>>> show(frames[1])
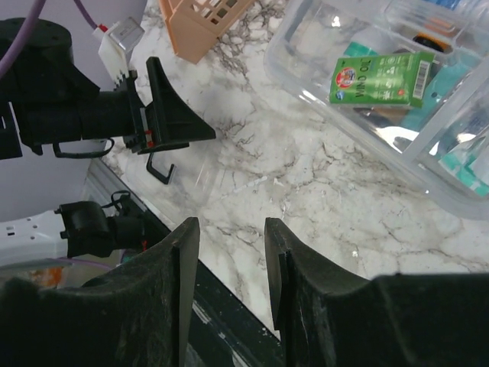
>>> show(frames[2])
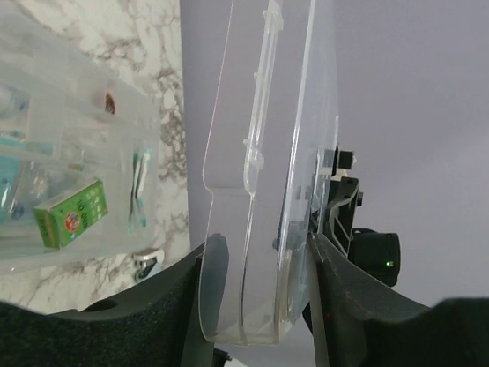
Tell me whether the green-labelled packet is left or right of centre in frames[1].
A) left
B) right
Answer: B
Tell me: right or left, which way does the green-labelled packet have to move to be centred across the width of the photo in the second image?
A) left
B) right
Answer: B
